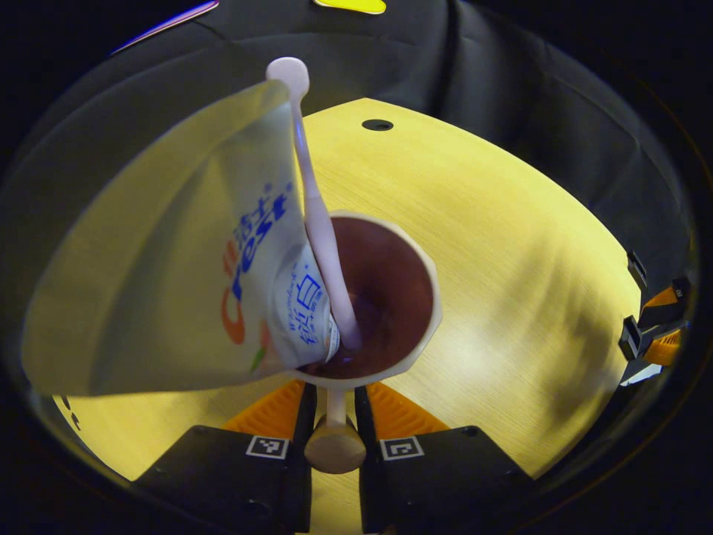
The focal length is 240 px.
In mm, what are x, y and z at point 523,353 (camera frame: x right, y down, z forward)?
(167, 93, 177)

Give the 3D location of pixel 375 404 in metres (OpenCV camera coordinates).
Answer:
(0.010, 0.071, 0.093)

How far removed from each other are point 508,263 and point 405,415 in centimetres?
21.3

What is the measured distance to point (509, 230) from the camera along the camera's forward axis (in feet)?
0.788

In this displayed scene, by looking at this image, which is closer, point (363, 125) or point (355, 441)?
point (355, 441)

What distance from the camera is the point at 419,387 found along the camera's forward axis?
16.6cm

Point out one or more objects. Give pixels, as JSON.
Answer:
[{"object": "white toothpaste tube", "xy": [220, 282]}, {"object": "pale toothbrush", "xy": [318, 215]}, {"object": "beige cup", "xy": [422, 327]}]

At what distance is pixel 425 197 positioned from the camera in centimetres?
25.7

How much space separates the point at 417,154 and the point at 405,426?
346 millimetres

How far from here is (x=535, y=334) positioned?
185mm

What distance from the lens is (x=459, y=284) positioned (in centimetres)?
20.8

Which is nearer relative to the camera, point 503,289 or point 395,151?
point 503,289

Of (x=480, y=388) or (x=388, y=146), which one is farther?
(x=388, y=146)

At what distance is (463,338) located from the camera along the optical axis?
7.27 inches

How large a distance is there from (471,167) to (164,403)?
1.646 feet

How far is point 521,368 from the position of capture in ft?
0.557

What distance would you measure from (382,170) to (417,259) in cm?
22.3

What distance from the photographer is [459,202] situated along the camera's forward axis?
0.840 feet
